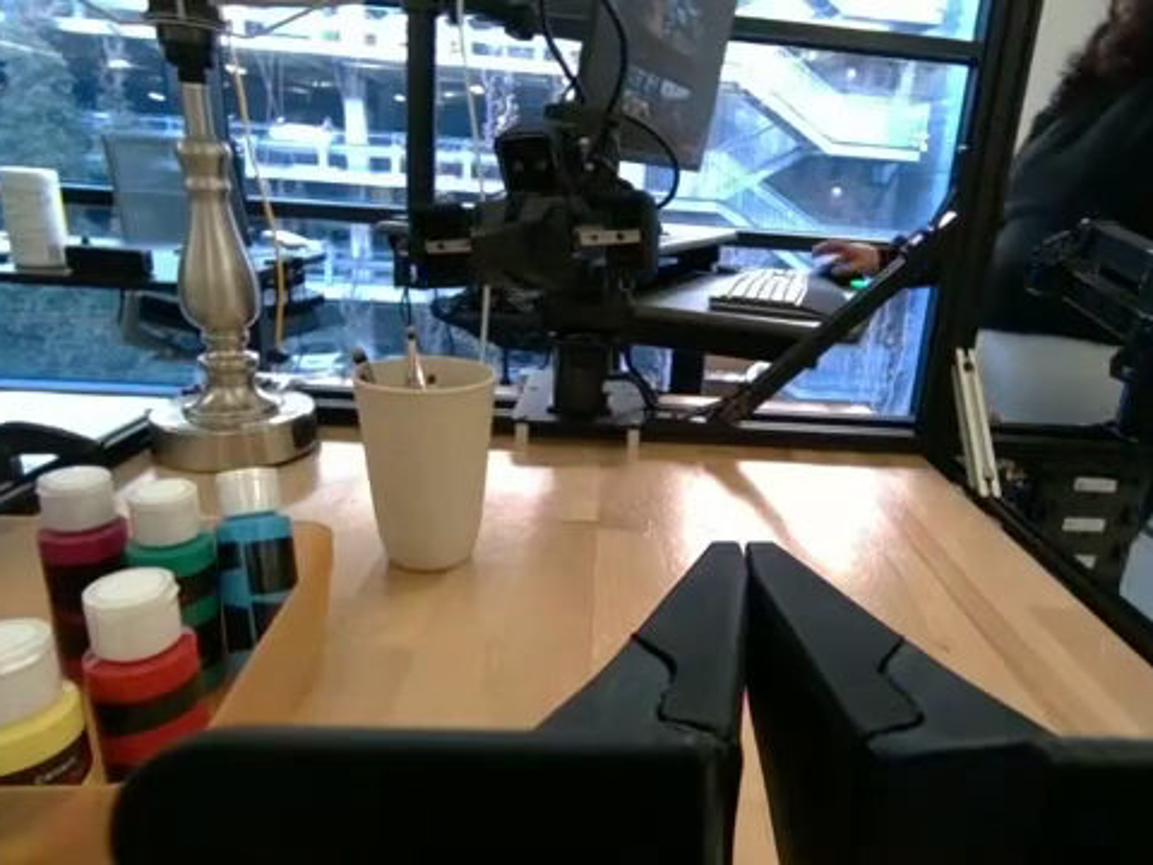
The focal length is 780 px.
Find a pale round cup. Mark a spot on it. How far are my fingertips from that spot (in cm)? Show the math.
Where the fingertips would meet: at (737, 576), depth ≈ 11.0 cm
Pale round cup: at (426, 469), depth ≈ 46.3 cm
Forward = object depth - fingertip depth = 46.3 - 11.0 = 35.3 cm
Right of the fingertips ≈ -15.3 cm
Down from the fingertips ≈ -0.1 cm
Total distance = sqrt(forward^2 + right^2 + down^2) = sqrt(35.3^2 + (-15.3)^2 + (-0.1)^2) = 38.5 cm
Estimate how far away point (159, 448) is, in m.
0.62
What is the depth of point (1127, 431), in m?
0.84
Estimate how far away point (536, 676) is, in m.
0.40
